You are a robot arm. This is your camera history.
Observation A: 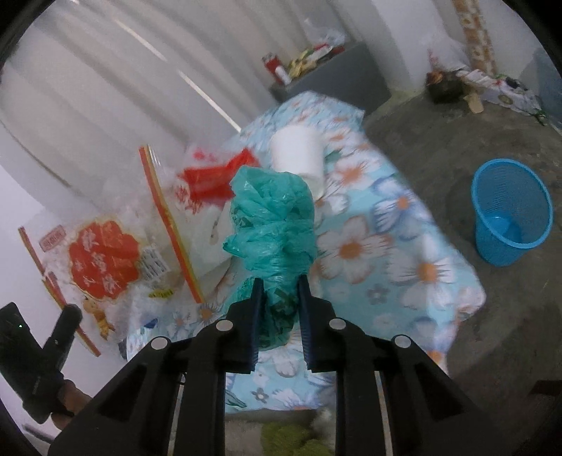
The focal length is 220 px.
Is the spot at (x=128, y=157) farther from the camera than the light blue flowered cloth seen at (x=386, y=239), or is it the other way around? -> The spot at (x=128, y=157).
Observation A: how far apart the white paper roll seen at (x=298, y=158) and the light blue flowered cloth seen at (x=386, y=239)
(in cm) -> 12.5 centimeters.
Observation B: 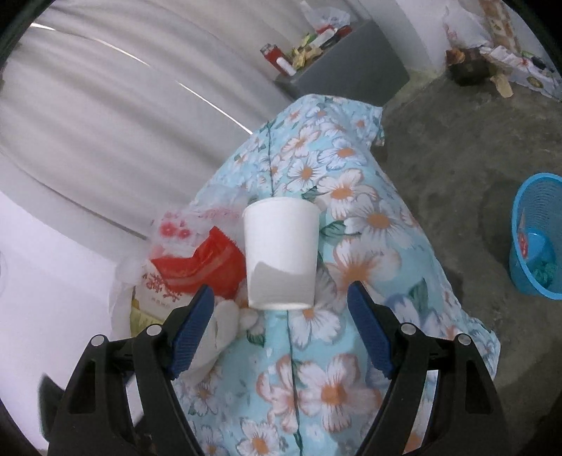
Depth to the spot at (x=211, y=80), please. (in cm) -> 83.9 centimeters.
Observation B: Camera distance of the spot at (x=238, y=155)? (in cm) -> 46.0 centimeters.
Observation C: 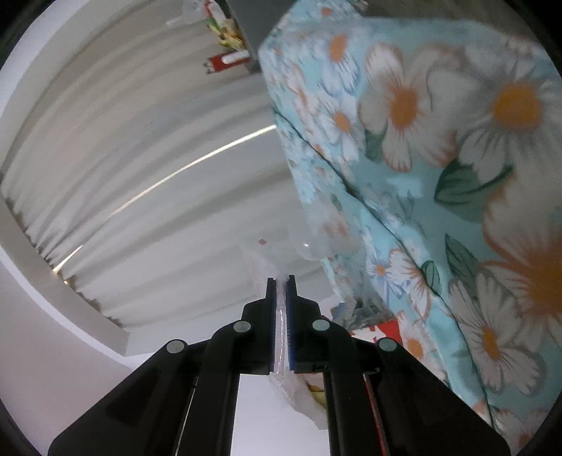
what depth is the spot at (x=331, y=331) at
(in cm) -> 7.5 centimeters.
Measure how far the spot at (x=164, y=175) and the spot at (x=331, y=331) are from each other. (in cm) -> 113.7 centimeters.
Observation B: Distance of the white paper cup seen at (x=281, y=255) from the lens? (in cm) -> 16.6 centimeters.
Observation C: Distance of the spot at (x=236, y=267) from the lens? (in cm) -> 143.2 centimeters.
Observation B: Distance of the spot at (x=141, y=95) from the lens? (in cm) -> 77.0 centimeters.
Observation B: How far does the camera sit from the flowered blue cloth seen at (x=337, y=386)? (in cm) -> 12.9 centimeters.
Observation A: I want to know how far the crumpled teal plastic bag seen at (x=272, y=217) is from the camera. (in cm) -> 11.5 centimeters.
